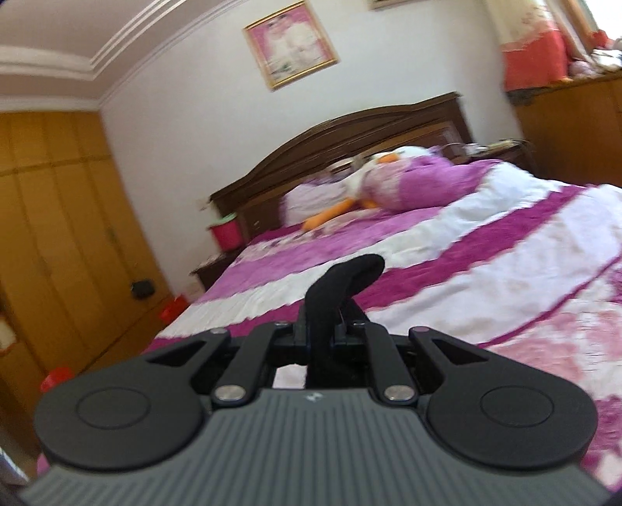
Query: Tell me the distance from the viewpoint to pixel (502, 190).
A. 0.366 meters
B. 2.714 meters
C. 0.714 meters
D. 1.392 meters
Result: C
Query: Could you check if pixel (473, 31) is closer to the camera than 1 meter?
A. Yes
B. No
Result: B
